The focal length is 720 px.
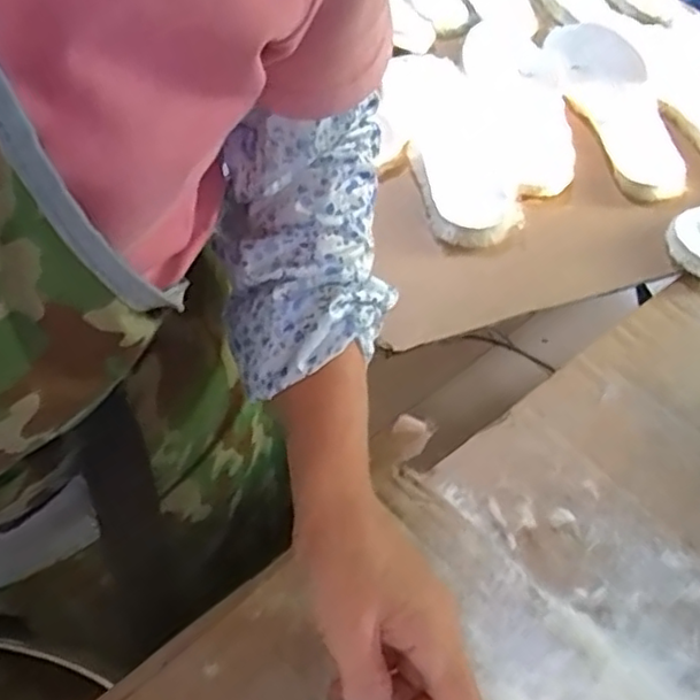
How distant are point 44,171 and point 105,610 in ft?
1.29

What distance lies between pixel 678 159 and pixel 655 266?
13.0 cm

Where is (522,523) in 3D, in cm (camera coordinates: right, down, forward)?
(10.5, 10.6, 43.6)

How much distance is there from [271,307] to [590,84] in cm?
49.1

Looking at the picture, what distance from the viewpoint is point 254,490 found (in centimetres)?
55.7

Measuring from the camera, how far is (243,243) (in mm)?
368

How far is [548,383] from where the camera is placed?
0.51 meters

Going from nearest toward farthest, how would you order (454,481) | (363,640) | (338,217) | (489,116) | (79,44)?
1. (79,44)
2. (363,640)
3. (338,217)
4. (454,481)
5. (489,116)

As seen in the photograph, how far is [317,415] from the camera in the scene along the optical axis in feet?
1.12

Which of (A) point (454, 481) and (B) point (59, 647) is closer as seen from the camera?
(A) point (454, 481)

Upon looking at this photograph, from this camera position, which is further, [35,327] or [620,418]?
[620,418]

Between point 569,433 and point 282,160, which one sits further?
point 569,433

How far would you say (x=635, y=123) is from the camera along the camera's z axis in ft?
2.16

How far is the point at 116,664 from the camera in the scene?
53.4 centimetres

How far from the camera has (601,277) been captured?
21.63 inches

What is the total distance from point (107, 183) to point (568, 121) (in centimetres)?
56.6

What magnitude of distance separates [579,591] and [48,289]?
331 millimetres

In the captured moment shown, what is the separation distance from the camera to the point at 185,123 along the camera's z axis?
8.79 inches

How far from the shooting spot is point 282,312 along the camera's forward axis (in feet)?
1.16

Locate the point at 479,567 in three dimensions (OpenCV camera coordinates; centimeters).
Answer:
(7.3, 12.2, 40.3)

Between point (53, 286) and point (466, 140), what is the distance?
489 millimetres

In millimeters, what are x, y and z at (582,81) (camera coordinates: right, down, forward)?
(229, -265, 694)

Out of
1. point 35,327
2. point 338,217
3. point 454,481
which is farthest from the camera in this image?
point 454,481
